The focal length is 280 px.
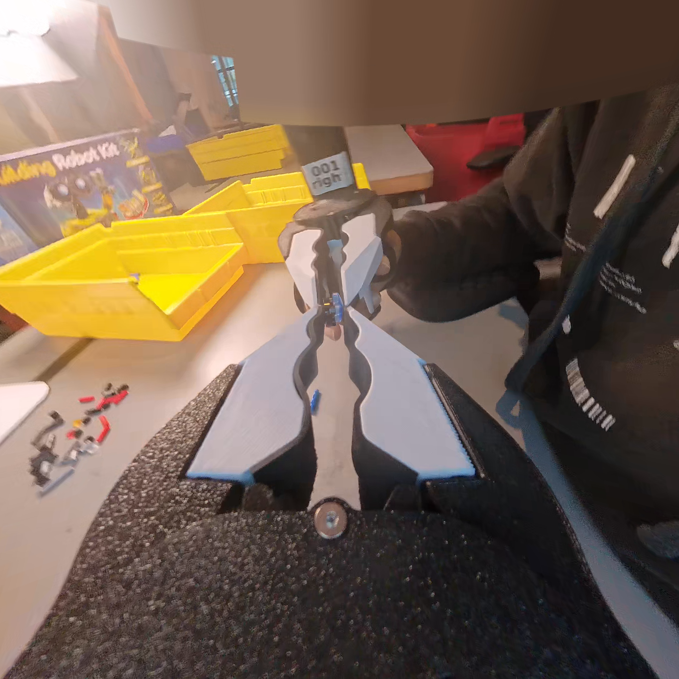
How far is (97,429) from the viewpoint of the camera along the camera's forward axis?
28.9 cm

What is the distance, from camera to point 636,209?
14.6 cm

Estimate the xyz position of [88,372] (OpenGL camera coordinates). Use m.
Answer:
(-0.320, -0.042, -0.363)

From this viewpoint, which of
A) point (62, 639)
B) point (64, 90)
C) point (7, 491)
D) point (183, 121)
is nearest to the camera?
point (62, 639)

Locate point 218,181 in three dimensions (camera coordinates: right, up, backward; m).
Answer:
(-0.382, 0.497, -0.895)

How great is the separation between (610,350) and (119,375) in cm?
46.5

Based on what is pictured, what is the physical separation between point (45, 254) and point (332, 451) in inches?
21.84

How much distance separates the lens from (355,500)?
20.3 centimetres

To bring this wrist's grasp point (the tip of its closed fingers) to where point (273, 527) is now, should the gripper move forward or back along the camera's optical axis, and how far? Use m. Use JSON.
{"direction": "back", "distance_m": 0.102}

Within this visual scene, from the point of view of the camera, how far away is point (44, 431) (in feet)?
0.964

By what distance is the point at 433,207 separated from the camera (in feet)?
1.957

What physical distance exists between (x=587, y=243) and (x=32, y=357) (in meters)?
0.653

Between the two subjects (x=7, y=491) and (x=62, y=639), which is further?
(x=7, y=491)

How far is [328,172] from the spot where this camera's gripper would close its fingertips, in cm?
15.9

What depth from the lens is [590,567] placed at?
6.24 inches

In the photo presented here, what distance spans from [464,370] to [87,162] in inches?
27.17

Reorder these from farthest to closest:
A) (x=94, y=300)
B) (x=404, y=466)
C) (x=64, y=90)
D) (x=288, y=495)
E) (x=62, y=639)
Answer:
1. (x=64, y=90)
2. (x=94, y=300)
3. (x=288, y=495)
4. (x=404, y=466)
5. (x=62, y=639)

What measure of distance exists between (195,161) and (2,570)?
101.8cm

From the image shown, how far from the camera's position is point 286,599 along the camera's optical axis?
0.043 meters

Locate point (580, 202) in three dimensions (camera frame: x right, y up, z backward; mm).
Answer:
(174, 99, -206)

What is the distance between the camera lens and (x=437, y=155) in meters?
0.903

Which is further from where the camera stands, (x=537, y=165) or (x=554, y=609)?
(x=537, y=165)

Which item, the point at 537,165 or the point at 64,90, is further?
the point at 64,90

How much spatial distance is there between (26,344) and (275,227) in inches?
16.73

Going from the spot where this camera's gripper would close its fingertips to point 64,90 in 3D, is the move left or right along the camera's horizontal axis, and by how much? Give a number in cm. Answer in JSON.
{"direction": "left", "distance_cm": 47.0}

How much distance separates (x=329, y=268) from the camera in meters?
0.218

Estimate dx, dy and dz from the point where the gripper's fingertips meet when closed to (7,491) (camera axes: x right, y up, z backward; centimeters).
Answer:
(-29.2, -14.8, -9.8)
